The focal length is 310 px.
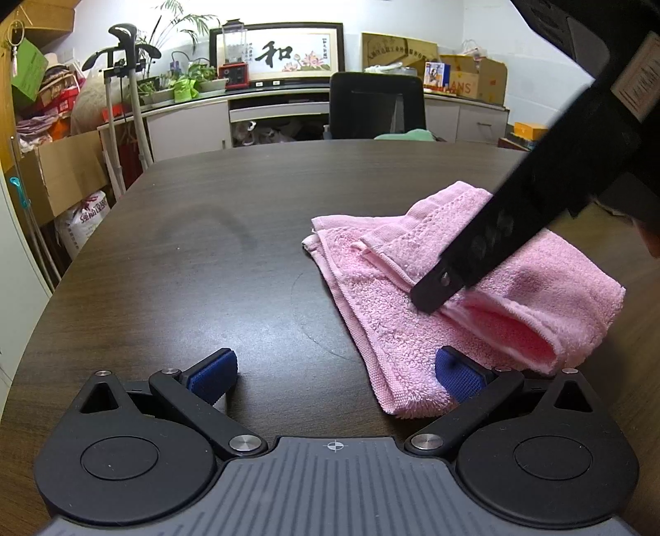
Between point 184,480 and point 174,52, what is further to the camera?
point 174,52

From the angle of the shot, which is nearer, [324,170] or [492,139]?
[324,170]

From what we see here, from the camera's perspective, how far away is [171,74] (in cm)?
129.2

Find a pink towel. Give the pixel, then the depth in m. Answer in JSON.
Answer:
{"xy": [389, 309], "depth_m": 0.172}

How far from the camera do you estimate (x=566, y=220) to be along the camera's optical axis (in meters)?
0.326

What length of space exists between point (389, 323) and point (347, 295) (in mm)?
34

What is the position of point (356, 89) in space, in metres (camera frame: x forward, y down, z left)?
(1.188, -0.844, -0.087)

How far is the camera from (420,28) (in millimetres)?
1614

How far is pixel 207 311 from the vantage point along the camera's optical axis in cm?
18.6

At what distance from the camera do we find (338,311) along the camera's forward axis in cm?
19.0

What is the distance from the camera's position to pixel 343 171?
0.399 metres

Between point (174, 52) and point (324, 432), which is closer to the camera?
point (324, 432)

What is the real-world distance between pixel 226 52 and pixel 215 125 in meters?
0.590

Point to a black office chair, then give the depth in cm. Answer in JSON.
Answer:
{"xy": [378, 105], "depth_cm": 123.9}

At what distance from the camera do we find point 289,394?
5.61 inches

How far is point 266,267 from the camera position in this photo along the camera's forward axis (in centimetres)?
22.5

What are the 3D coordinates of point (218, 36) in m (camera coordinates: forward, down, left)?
(1.378, -1.516, 0.748)

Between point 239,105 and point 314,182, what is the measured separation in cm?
126.6

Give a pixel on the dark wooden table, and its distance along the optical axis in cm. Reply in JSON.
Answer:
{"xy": [206, 256], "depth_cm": 23.6}

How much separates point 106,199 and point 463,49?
7.602ft
